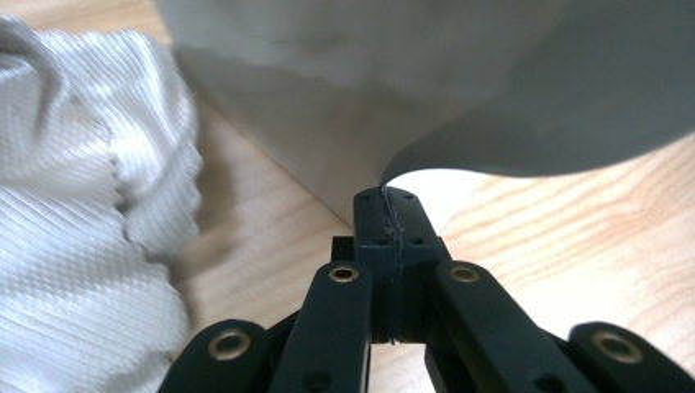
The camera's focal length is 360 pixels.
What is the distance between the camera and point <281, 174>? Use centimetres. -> The camera is 17.2cm from point <281, 174>.
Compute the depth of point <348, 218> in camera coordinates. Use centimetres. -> 16.5cm or so.
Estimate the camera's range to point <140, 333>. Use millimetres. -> 139mm.
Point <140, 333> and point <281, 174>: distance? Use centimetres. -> Approximately 8.8cm.
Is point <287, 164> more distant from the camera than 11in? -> no
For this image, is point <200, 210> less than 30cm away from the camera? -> yes
